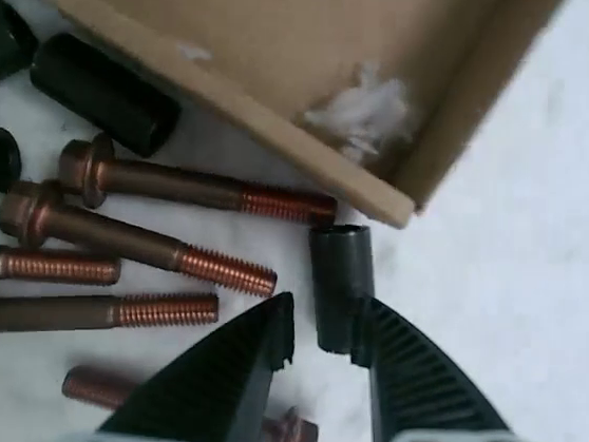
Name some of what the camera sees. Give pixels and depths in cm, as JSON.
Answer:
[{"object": "white scrap", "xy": [358, 109], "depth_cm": 13.9}]

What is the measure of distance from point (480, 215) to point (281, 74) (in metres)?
0.074

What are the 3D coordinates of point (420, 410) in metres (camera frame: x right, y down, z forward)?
(0.023, 0.035, 0.085)

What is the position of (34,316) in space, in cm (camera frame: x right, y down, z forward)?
(-7.0, 2.6, 13.2)

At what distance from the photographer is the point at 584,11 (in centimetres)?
14.3

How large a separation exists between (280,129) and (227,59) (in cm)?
5.3

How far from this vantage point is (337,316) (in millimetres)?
132

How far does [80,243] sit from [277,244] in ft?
0.176

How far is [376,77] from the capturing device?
139 mm

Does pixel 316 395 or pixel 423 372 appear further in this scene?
pixel 316 395

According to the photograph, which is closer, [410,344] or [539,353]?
[410,344]

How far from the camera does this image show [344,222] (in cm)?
14.3

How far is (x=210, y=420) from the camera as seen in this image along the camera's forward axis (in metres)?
0.086

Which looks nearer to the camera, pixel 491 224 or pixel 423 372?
pixel 423 372

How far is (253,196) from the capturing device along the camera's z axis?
0.435 ft

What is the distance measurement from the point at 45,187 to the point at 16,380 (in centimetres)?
6.1

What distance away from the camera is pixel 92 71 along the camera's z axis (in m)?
0.123

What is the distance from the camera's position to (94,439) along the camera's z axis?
78mm
